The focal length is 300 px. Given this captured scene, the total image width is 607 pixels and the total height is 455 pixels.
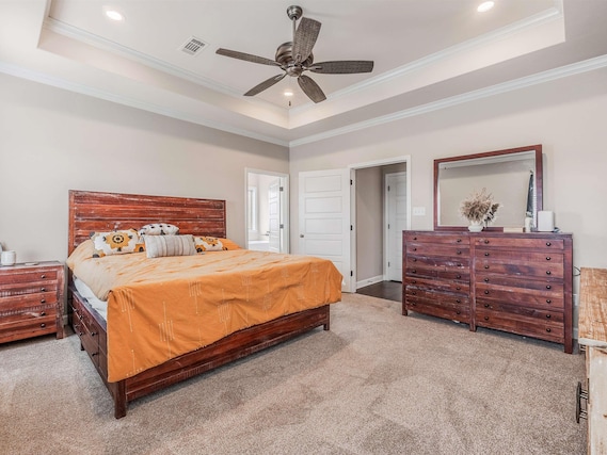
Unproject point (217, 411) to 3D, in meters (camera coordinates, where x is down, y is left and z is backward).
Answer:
(1.14, 0.54, -1.84)

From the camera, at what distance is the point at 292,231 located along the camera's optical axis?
582 centimetres

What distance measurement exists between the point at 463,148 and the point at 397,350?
2643mm

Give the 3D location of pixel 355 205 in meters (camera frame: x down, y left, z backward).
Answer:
(-0.39, -0.89, -5.25)

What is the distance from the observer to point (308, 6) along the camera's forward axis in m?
2.60

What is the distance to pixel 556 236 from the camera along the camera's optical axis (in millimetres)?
2856

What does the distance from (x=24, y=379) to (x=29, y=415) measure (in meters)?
0.57

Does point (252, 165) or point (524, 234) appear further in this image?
point (252, 165)

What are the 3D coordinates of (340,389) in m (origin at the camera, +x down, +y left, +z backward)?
(1.13, -0.26, -2.11)

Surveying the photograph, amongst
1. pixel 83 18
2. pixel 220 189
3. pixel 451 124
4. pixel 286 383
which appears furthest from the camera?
pixel 220 189

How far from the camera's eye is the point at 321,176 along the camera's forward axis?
5333 mm

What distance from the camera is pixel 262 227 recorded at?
27.5ft

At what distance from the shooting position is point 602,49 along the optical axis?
2870mm

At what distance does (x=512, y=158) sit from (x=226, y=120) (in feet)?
12.5

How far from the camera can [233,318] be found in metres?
2.28

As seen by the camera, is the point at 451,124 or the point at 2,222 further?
the point at 451,124

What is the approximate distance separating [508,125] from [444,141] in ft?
2.27

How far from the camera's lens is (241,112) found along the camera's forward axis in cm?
436

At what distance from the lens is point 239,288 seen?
7.63ft

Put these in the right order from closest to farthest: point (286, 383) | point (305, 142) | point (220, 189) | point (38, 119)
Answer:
point (286, 383)
point (38, 119)
point (220, 189)
point (305, 142)

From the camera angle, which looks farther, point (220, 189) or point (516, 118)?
point (220, 189)

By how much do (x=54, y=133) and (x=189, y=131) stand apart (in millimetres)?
1639

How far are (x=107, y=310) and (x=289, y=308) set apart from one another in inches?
58.4
